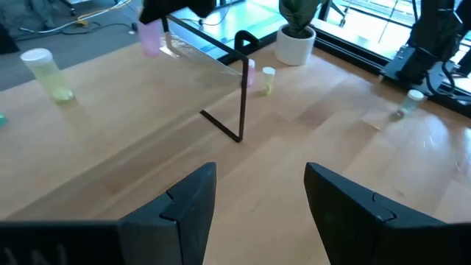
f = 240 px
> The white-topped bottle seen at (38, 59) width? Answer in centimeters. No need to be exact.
3
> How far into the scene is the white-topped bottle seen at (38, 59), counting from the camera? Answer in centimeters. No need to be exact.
26
